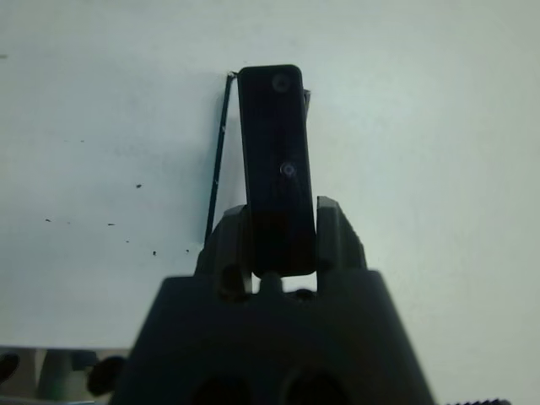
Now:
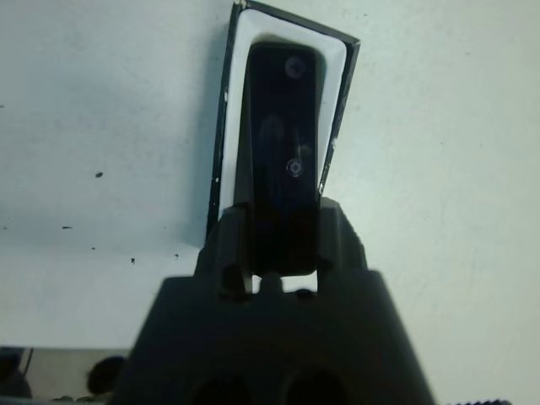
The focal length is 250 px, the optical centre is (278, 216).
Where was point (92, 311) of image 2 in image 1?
[119, 298]
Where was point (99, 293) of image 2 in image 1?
[127, 281]
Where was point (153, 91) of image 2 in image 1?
[178, 131]
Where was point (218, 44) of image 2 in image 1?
[220, 101]
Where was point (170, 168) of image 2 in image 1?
[187, 181]
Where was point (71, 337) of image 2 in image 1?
[99, 323]
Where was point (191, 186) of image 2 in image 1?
[200, 194]
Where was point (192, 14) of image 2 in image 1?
[204, 85]
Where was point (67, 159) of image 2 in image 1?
[118, 176]
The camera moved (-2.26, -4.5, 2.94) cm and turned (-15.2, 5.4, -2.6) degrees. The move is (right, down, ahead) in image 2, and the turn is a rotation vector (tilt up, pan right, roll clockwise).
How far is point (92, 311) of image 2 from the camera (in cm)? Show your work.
In image 1: (119, 298)
Lens distortion: small
Without the rotation = (119, 298) rotated by (15.2, -5.4, 2.6) degrees = (90, 224)
Disparity in y = 224 - 311 = -87 px
Pixels from centre = 224 - 216 = 8 px
Depth = (focal length * move down - pixels from centre * move ahead) / disparity = (250 * (-4.5) - 8 * 2.94) / (-87) = (-1125 - 23.52) / (-87) = -1148.52 / (-87) = 13.2 cm
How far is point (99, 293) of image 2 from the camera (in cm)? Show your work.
In image 1: (127, 281)
Lens distortion: small
Without the rotation = (127, 281) rotated by (15.2, -5.4, 2.6) degrees = (97, 208)
Disparity in y = 208 - 293 = -85 px
Pixels from centre = 208 - 216 = -8 px
Depth = (focal length * move down - pixels from centre * move ahead) / disparity = (250 * (-4.5) - (-8) * 2.94) / (-85) = (-1125 - (-23.52)) / (-85) = -1101.48 / (-85) = 13.0 cm
